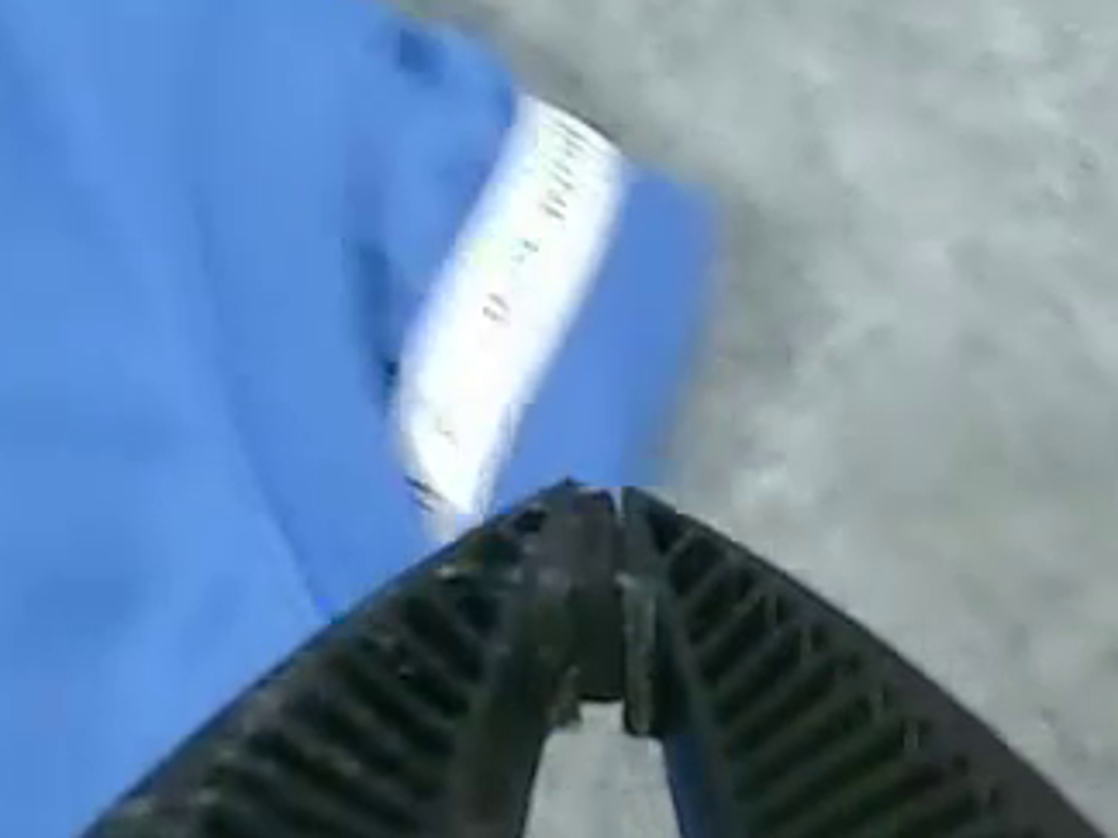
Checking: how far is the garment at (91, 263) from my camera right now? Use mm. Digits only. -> 188
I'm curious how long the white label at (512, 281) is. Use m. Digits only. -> 0.049
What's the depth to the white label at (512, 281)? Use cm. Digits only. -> 19.1
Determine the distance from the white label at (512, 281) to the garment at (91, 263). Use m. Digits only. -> 0.050
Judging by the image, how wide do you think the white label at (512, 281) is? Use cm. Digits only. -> 1.7
